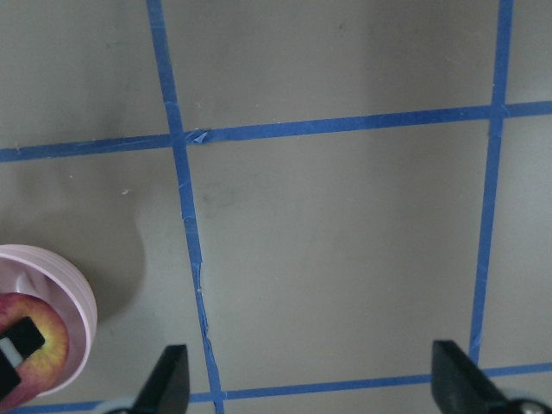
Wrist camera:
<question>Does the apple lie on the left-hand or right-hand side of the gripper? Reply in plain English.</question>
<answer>Pretty sure it's left.</answer>
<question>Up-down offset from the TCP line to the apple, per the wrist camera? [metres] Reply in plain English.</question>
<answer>About 0.061 m down.</answer>
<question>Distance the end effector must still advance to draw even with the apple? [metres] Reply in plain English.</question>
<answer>Something like 0.098 m.</answer>
